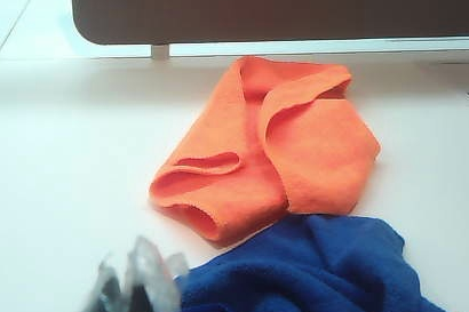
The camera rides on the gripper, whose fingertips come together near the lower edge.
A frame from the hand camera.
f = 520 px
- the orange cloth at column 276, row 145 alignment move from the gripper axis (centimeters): 8.8 to the right, 15.6 down
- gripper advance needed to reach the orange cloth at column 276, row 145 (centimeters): 27.5
